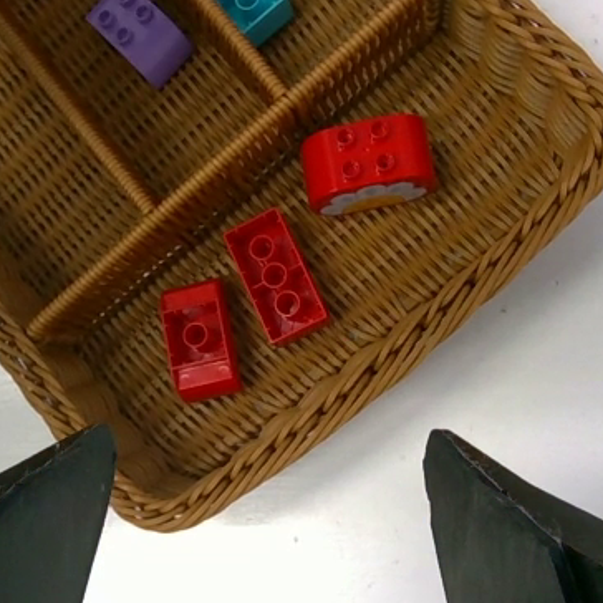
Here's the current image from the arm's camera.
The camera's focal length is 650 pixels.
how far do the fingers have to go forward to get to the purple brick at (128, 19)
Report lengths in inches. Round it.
Close to 11 inches.
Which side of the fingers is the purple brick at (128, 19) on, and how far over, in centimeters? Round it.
Roughly 8 centimeters left.
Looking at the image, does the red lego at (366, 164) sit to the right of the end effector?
yep
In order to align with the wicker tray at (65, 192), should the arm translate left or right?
That's left.
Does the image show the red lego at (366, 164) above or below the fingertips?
The red lego at (366, 164) appears above the fingertips in the image.
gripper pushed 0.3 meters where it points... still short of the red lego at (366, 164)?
nope
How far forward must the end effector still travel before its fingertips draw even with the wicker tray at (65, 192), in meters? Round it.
Still 0.23 meters.
